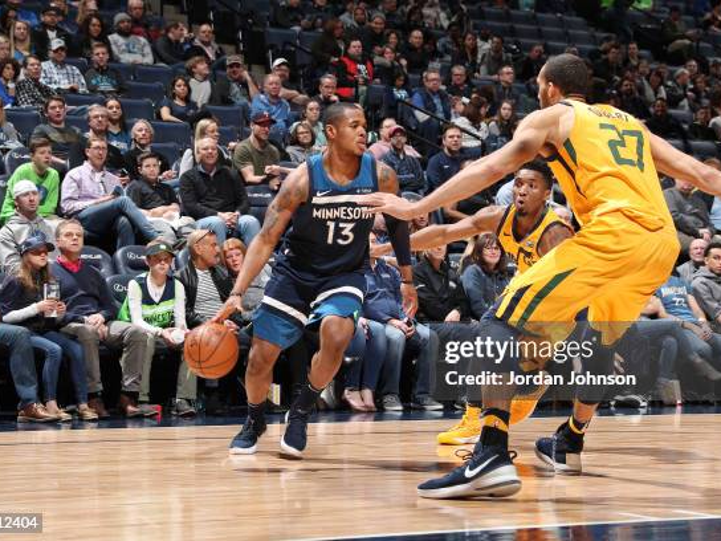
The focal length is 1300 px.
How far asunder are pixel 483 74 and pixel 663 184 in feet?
11.6

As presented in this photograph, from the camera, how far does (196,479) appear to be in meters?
5.90

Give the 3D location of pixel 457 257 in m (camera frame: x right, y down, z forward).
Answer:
(0.94, -0.12, 12.53)

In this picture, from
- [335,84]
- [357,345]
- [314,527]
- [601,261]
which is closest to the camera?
[314,527]

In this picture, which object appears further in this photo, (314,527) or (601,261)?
(601,261)

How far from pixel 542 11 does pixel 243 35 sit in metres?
6.68

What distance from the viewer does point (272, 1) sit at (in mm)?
16294

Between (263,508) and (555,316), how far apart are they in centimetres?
146

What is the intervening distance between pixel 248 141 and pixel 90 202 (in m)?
2.17

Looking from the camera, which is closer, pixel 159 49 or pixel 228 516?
pixel 228 516

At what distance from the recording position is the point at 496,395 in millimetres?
5459

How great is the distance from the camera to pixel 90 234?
1095cm

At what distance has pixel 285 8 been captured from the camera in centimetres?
1639

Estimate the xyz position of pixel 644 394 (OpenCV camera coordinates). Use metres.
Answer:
(2.50, 1.09, 11.47)

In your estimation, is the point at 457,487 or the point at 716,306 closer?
the point at 457,487

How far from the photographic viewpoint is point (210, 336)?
7.25 metres

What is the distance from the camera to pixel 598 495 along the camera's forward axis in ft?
18.0

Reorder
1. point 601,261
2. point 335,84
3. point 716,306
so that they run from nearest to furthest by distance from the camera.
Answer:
point 601,261 < point 716,306 < point 335,84

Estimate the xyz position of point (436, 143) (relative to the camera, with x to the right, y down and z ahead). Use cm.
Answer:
(89, -149, 1531)

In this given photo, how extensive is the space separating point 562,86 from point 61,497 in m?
2.76

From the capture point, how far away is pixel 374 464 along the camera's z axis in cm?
657

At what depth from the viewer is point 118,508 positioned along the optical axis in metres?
4.98

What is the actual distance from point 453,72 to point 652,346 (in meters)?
5.71
